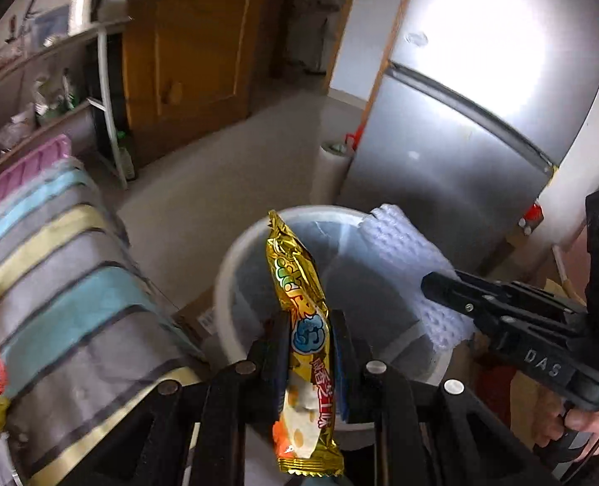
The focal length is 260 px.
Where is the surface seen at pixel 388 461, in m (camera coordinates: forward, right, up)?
(0.039, 0.019, -0.048)

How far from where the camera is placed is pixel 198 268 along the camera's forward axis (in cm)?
77.4

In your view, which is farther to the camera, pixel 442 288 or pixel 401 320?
pixel 401 320

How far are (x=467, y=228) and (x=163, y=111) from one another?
1.276 meters

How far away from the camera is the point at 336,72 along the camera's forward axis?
2020 millimetres

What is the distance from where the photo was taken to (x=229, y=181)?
1.065m

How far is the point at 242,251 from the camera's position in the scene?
24.5cm

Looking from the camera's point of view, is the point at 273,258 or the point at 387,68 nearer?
the point at 273,258

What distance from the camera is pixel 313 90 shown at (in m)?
2.312

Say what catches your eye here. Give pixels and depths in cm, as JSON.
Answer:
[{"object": "gold foil snack wrapper", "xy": [302, 298], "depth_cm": 11.6}]

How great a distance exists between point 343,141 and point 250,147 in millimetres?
615

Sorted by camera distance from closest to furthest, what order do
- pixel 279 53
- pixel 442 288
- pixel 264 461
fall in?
pixel 264 461 < pixel 442 288 < pixel 279 53

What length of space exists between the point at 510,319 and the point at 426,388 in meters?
0.066

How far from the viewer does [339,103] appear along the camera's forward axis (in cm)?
212.7

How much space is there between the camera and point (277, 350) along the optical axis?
3.48 inches

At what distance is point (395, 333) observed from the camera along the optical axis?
30.5 centimetres

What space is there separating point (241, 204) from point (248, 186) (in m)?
0.118

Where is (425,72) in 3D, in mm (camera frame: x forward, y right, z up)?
(432, 276, 386)
